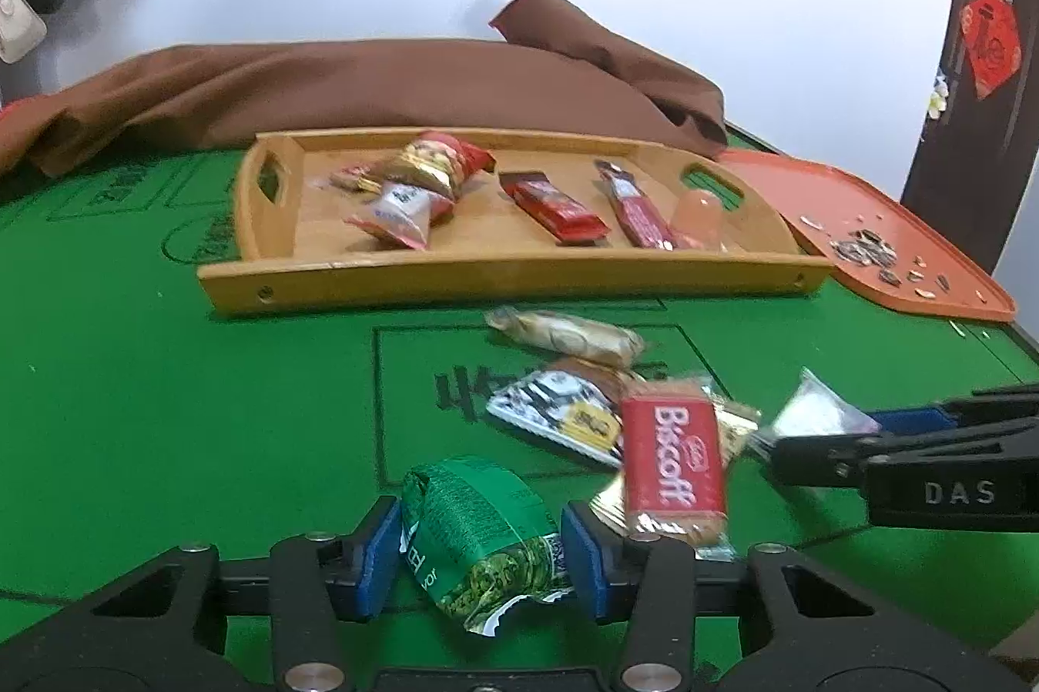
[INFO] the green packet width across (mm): 38
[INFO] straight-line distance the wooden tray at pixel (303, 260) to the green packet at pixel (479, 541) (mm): 171
